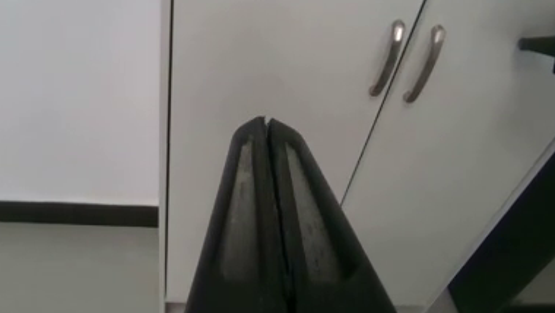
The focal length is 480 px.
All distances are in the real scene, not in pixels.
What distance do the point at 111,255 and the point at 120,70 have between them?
420 millimetres

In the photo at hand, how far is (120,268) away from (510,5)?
0.830 meters

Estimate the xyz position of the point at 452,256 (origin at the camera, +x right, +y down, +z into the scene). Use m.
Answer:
(0.277, 0.161, 0.803)

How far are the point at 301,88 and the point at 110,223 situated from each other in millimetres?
688

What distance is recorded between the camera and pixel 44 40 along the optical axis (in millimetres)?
726

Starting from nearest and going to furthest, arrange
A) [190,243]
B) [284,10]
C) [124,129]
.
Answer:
1. [284,10]
2. [190,243]
3. [124,129]

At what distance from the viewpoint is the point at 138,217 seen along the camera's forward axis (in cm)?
103.1

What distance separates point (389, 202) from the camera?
2.232 ft

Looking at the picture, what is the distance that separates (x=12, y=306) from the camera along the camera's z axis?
2.882 ft

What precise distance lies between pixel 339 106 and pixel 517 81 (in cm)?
20.0

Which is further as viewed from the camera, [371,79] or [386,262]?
[386,262]

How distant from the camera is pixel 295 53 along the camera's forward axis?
0.476m

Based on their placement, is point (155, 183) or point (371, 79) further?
point (155, 183)

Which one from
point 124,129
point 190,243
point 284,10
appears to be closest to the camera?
point 284,10

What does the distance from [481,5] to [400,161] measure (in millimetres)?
212

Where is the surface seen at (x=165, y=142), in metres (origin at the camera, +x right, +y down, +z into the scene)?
(-0.126, -0.016, 0.525)

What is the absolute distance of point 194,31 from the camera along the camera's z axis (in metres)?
0.436

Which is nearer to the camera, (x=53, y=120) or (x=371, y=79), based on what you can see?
(x=371, y=79)

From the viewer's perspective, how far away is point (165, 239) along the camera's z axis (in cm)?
64.9

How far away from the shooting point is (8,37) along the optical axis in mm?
714

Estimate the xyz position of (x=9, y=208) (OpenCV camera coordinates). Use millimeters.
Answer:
(-572, 110, 966)

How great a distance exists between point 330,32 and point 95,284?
737 millimetres

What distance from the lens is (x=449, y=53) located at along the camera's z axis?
1.690ft
